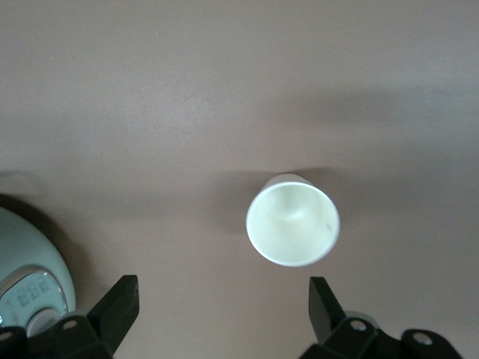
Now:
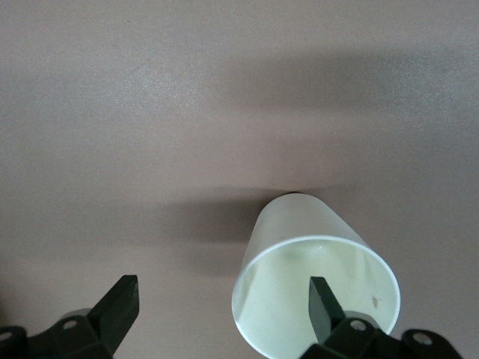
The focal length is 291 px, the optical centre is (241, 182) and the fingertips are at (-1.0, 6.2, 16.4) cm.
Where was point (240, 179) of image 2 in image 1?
[251, 165]
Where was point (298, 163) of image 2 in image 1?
[288, 154]
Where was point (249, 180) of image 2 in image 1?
[256, 166]
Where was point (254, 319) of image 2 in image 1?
[259, 237]
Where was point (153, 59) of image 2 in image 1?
[198, 93]
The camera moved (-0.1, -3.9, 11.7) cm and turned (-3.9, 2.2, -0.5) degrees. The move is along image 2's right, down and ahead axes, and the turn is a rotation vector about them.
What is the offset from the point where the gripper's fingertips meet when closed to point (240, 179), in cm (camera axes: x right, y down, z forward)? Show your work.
Match in image 1: (251, 165)
Lens distortion: small
Corrected for the turn = (251, 165) rotated by (3.9, -2.2, 0.5) degrees = (240, 145)
Parallax in y = 145 - 179 = -34 px
Pixels from centre = 145 - 182 = -37 px
Depth = (focal length × move down - pixels from centre × move ahead) / parallax = (291 × (-3.9) - (-37) × 11.7) / (-34) = (-1134.9 - (-432.9)) / (-34) = -702 / (-34) = 20.6 cm
Right of the camera = (x - centre x) × depth / focal length = (240 - 241) × 20.6 / 291 = -0.1 cm
Down from the camera = (y - centre y) × depth / focal length = (179 - 182) × 20.6 / 291 = -0.2 cm
From the fingertips = (right, down, depth) - fingertips = (-0.1, -0.2, 20.6) - (-1.0, 6.2, 16.4) = (0.9, -6.4, 4.2) cm
Would the fingertips close on that exact spot? no
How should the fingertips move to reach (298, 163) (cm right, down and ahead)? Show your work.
Match in image 1: (288, 154)
Lens distortion: small
Corrected for the turn = (288, 154) rotated by (3.9, -2.2, 0.5) degrees = (277, 134)
Parallax in y = 134 - 163 = -29 px
Pixels from centre = 134 - 182 = -48 px
Depth = (focal length × move down - pixels from centre × move ahead) / parallax = (291 × (-3.9) - (-48) × 11.7) / (-29) = (-1134.9 - (-561.6)) / (-29) = -573.3 / (-29) = 19.8 cm
Right of the camera = (x - centre x) × depth / focal length = (298 - 241) × 19.8 / 291 = 3.9 cm
Down from the camera = (y - centre y) × depth / focal length = (163 - 182) × 19.8 / 291 = -1.3 cm
From the fingertips = (right, down, depth) - fingertips = (3.9, -1.3, 19.8) - (-1.0, 6.2, 16.4) = (4.9, -7.5, 3.4) cm
Would the fingertips close on that exact spot? no
